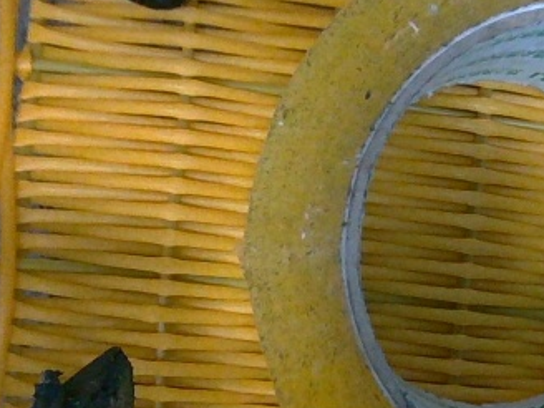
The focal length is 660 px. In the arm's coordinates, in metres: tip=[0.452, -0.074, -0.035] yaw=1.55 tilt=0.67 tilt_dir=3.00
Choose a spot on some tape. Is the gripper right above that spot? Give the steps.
Tape: pixel (304, 267)
Going straight down, the gripper lands at: (403, 370)
Error right in the picture ≈ -0.016 m
Error up in the picture ≈ 0.016 m
Picture right, in the arm's axes = (cos(yaw), sin(yaw)) = (cos(1.55), sin(1.55)) = (0.021, 1.000)
Picture up, in the arm's axes = (-sin(yaw), cos(yaw)) = (-1.000, 0.021)
Move = error right * picture right + error up * picture up = -0.016 * (0.021, 1.000) + 0.016 * (-1.000, 0.021) = (-0.016, -0.016) m
Target = tip + move = (0.452, -0.074) + (-0.016, -0.016) = (0.436, -0.090) m
Distance to move = sqrt((-0.016)^2 + (-0.016)^2) = 0.023 m
Lined up (within 0.02 m)? 0.023 >= 0.02, so no
